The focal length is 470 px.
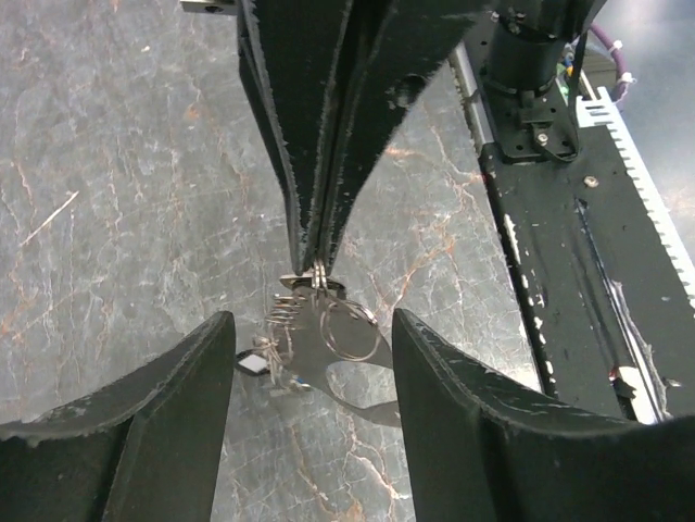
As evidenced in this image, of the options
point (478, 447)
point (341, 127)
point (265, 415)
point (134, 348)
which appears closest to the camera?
point (478, 447)

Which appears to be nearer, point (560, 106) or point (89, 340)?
point (89, 340)

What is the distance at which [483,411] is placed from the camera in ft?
0.249

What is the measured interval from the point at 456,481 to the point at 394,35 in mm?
85

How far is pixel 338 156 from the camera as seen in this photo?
0.414 feet

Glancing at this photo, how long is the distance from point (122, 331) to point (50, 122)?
0.262 metres

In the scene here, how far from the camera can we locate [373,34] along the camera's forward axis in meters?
0.096

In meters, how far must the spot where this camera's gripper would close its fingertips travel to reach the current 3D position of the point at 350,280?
0.223

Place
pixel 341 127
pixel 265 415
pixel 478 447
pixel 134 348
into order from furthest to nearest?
pixel 134 348 → pixel 265 415 → pixel 341 127 → pixel 478 447

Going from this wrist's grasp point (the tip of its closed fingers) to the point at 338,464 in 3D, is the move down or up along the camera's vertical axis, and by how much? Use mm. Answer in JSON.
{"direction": "down", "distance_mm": 115}

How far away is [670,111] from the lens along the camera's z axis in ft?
1.454

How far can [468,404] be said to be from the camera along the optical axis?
0.263ft

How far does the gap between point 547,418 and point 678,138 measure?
0.459 m

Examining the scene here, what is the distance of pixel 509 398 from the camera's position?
84 millimetres

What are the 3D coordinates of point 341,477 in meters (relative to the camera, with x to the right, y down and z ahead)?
(-0.004, 0.140, 0.304)

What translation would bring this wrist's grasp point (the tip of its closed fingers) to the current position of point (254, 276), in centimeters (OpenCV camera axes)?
(-6.4, -0.6, 22.5)

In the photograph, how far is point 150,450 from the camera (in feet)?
0.236

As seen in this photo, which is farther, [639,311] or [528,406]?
[639,311]

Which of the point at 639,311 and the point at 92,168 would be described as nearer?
the point at 639,311

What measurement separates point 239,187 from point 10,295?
21.1cm

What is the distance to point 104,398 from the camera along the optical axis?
8.1 centimetres

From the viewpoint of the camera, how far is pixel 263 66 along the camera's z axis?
99 mm

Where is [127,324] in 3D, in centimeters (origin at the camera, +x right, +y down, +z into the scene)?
(-17.3, 5.0, 35.7)

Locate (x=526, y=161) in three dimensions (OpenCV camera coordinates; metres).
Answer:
(0.154, -0.086, 0.418)

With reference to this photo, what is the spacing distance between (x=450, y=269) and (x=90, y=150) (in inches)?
14.08

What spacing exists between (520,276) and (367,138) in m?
0.281

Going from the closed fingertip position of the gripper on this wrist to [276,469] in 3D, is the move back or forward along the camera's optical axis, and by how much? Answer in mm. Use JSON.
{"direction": "forward", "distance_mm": 158}
